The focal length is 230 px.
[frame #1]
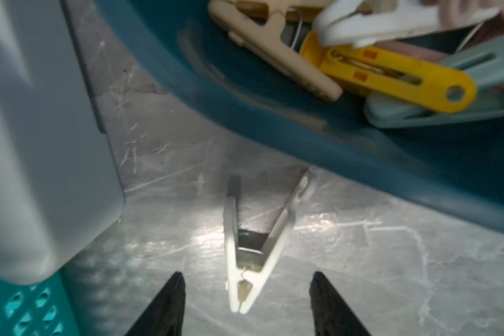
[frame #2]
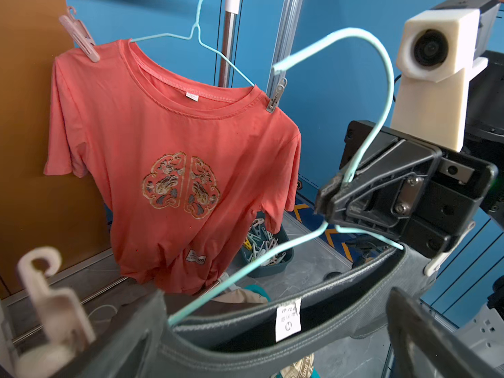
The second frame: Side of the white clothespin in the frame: left.
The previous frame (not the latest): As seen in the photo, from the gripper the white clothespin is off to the right.
